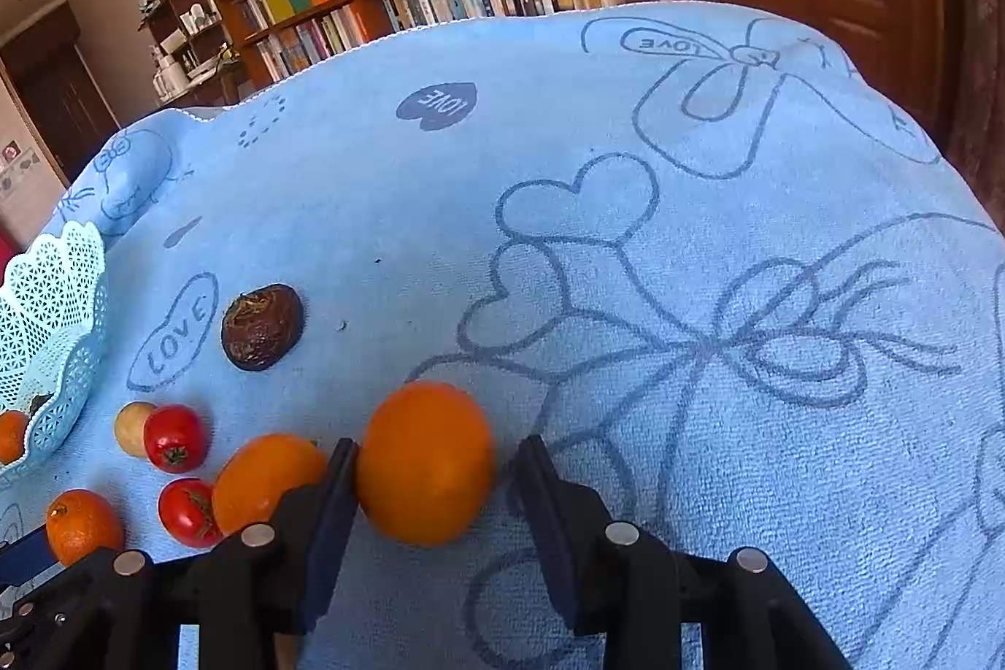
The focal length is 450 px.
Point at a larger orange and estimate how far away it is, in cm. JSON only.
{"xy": [425, 470], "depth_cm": 10.0}
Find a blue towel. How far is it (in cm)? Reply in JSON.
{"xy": [684, 255], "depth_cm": 15.2}
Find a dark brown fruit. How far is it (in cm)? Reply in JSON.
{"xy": [263, 322], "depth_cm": 17.7}
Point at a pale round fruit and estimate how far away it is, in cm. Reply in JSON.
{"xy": [129, 420], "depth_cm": 16.2}
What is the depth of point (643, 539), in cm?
7.1
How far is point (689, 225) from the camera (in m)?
0.160
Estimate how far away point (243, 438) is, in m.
0.164
